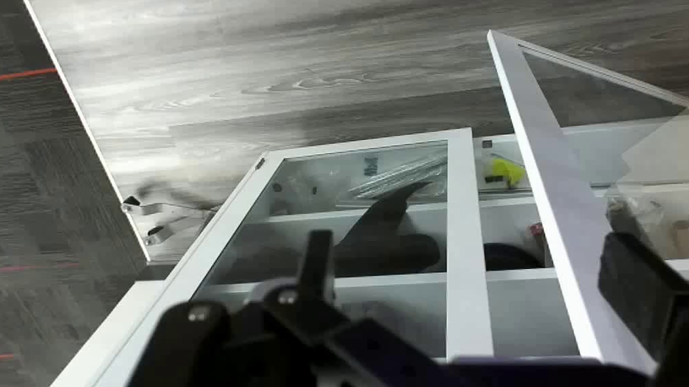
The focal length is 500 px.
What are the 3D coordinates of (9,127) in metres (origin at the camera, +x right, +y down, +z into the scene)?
(-1.131, -0.224, 1.770)

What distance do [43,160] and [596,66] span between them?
1.818 meters

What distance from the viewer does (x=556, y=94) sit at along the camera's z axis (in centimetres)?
137.3

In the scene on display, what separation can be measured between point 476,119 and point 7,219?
1788 mm

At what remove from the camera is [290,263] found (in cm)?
115.1

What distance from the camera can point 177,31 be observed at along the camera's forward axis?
1.498 meters

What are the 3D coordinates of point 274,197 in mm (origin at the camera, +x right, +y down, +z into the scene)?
(-193, 12, 1400)

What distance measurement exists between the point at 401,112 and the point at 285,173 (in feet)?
1.283

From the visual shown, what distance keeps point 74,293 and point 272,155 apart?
1243mm

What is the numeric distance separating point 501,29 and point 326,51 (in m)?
0.489

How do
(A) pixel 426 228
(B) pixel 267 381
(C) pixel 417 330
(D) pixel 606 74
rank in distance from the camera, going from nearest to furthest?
(B) pixel 267 381 → (C) pixel 417 330 → (A) pixel 426 228 → (D) pixel 606 74

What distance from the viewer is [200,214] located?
1.813m

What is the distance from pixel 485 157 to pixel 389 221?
41.2cm

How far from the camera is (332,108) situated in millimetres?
1525

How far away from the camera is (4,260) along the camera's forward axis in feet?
6.944

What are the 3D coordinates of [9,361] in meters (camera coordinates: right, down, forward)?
(-1.588, 0.802, 2.472)

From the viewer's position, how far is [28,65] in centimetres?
163.8

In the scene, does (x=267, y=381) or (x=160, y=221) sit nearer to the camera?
(x=267, y=381)

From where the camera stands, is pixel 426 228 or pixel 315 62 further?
pixel 315 62

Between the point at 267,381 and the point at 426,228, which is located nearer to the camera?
the point at 267,381

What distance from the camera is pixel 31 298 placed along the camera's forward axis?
7.240 feet

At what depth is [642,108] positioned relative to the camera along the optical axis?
4.418 feet

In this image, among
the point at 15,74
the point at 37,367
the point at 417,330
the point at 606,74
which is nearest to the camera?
the point at 417,330
